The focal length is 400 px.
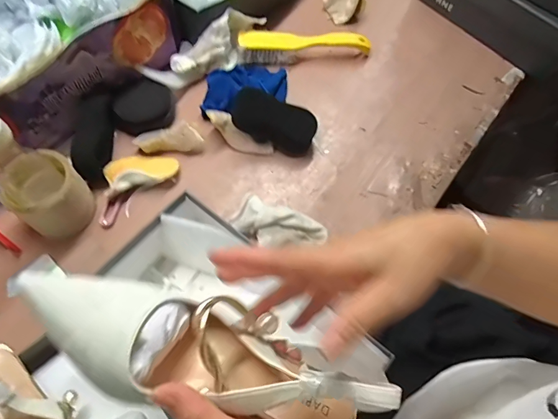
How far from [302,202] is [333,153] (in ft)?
0.327

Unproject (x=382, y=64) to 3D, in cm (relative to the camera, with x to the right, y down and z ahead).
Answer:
(18.0, -25.1, 69.3)

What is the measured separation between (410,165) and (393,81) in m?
0.171

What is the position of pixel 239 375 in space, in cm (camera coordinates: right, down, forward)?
(-2.8, 11.6, 27.8)

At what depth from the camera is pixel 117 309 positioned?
0.834 ft

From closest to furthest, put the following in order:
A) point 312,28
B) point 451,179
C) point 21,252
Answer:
point 21,252 → point 451,179 → point 312,28

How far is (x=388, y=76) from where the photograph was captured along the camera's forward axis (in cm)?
68.3

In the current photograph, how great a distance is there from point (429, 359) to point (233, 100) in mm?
431

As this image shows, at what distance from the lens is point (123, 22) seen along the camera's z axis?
0.543 metres

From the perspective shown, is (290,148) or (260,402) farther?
(290,148)

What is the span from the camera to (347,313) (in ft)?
0.787

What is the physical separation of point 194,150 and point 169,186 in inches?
2.67

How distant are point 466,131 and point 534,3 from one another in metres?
0.224

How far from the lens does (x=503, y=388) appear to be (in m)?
0.366

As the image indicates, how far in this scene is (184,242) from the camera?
1.568ft

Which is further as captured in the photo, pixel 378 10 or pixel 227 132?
pixel 378 10

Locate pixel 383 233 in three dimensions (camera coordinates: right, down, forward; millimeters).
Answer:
(69, 16, 262)

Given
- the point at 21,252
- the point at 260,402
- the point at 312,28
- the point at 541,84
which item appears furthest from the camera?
the point at 541,84

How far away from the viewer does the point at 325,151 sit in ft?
2.007

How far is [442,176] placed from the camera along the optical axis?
587mm

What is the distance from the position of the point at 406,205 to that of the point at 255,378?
0.364 meters

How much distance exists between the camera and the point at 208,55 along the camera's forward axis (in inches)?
24.83

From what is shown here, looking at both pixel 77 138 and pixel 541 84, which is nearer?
pixel 77 138
